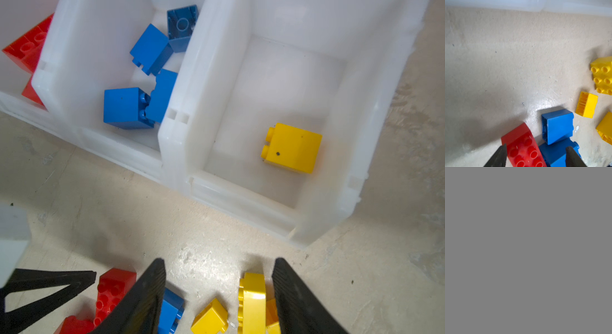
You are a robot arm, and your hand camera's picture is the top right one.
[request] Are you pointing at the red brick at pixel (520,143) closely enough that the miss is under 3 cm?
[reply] Yes.
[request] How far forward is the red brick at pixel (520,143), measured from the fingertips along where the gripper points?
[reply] 1.5 cm.
